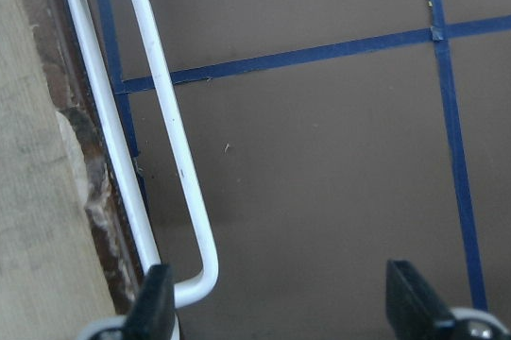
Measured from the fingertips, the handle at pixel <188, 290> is 6.8 cm away.
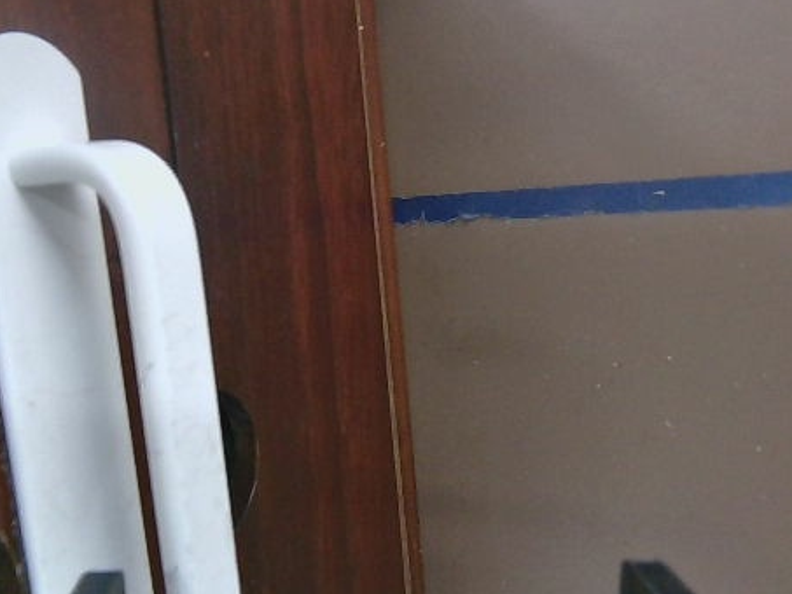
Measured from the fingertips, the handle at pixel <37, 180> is 9.9 cm away.
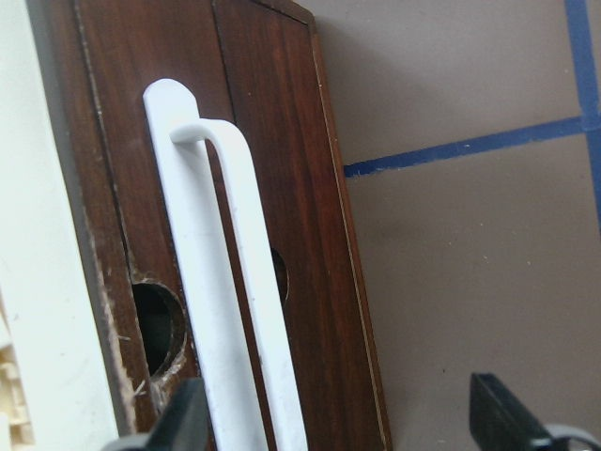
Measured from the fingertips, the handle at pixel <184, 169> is 10.7 cm away.
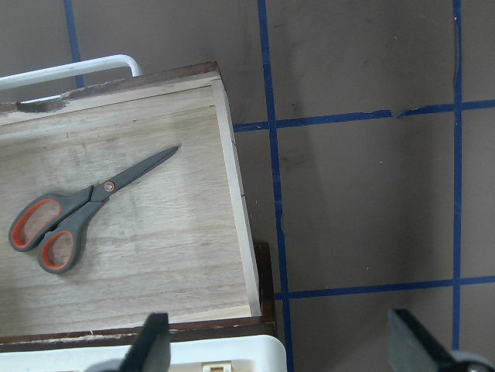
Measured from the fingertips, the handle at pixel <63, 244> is 29.6 cm away.
